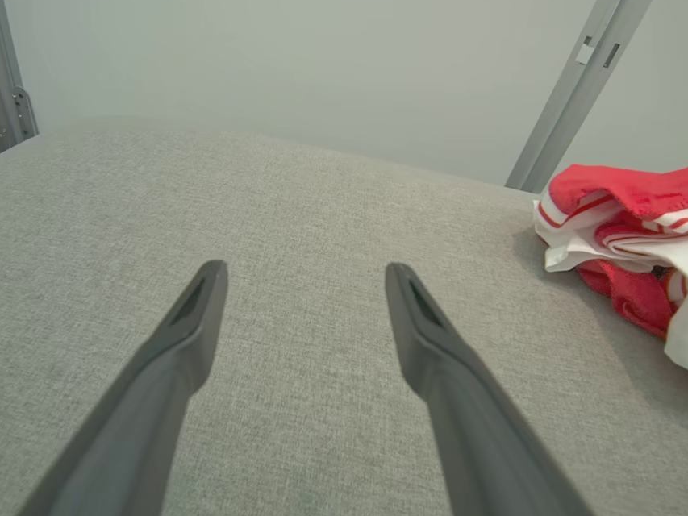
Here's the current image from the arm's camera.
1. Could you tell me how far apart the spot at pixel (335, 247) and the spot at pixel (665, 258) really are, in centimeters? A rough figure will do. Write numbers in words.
nineteen centimetres
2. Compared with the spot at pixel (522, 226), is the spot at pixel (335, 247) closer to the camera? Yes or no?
yes
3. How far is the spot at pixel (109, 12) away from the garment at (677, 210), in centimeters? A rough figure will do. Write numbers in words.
seventy-nine centimetres
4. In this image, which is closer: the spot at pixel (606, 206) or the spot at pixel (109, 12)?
the spot at pixel (606, 206)
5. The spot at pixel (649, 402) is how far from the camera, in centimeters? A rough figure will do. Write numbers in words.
twenty-three centimetres
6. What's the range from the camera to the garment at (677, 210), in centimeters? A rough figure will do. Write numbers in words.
twenty-four centimetres
